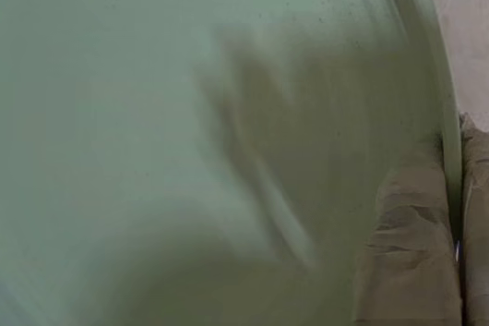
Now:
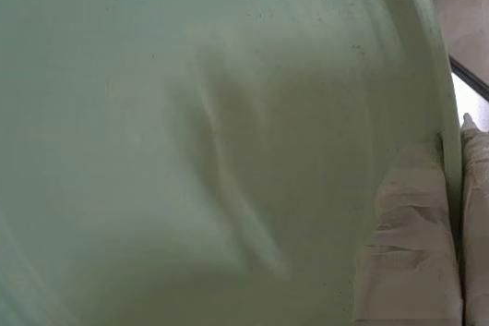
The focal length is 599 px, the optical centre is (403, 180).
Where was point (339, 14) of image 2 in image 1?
moved
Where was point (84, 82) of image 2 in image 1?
out of view
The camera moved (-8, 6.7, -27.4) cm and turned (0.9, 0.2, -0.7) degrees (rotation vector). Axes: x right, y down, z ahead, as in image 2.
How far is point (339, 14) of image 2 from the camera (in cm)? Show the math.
In image 1: it moved, so can't triangulate
Depth ≈ 14.7 cm
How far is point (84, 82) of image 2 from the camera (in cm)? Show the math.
In image 1: out of view, so can't triangulate
Depth ≈ 17.9 cm
